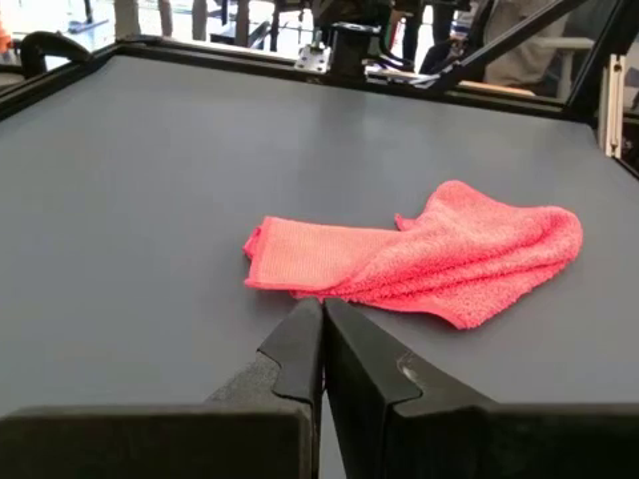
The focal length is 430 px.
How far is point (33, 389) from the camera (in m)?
0.21
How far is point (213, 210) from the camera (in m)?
0.38
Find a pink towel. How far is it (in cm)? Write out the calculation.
Position in the image: (467, 257)
Endpoints: (266, 217), (556, 274)
Size in pixels = sqrt((556 - 266)^2 + (274 - 217)^2) = 296 px
Actual size ≈ 23.3 cm
Distance = focal length * actual size / size in pixels = 430 * 23.3 / 296 = 33.8 cm
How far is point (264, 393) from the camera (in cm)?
6.1
